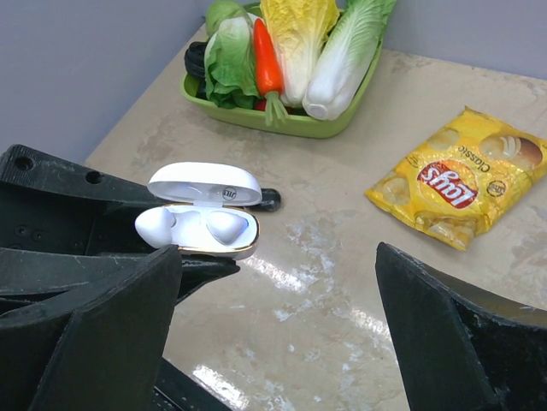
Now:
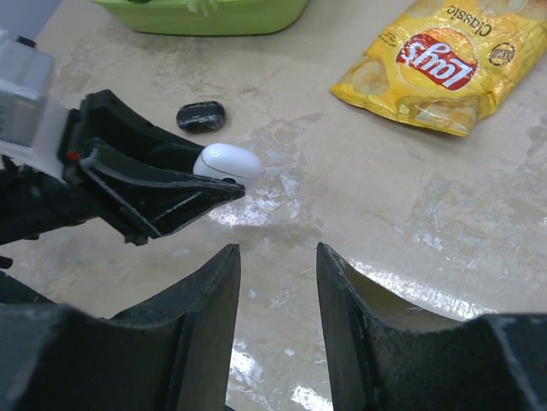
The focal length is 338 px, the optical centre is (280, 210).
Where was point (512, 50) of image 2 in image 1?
[504, 187]
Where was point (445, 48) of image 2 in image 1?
[455, 175]
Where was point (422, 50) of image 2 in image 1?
[437, 174]
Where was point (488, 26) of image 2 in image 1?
[487, 166]
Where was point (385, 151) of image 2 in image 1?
[403, 248]
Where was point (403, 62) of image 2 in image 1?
[423, 180]
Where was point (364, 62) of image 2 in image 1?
[393, 177]
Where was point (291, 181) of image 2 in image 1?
[328, 262]
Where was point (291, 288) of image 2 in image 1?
[322, 347]
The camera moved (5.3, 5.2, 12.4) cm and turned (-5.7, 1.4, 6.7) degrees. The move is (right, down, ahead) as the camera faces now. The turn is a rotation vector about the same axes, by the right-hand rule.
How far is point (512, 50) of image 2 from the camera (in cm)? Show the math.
Match in image 1: (504, 187)
Lens distortion: small
Without the rotation = (504, 187) rotated by (5.7, -1.4, -6.7) degrees = (490, 128)
Parallax in y = 128 − 50 = 78 px
Pixels from centre = 128 − 210 = -82 px
Depth = (focal length × move down − pixels from centre × move ahead) / parallax = (338 × 5.2 − (-82) × 12.4) / 78 = (1757.6 − (-1016.8)) / 78 = 2774.4 / 78 = 35.6 cm
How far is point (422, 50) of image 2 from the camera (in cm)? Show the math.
Match in image 1: (437, 174)
Lens distortion: small
Without the rotation = (437, 174) rotated by (5.7, -1.4, -6.7) degrees = (423, 122)
Parallax in y = 122 − 50 = 72 px
Pixels from centre = 122 − 210 = -88 px
Depth = (focal length × move down − pixels from centre × move ahead) / parallax = (338 × 5.2 − (-88) × 12.4) / 72 = (1757.6 − (-1091.2)) / 72 = 2848.8 / 72 = 39.6 cm
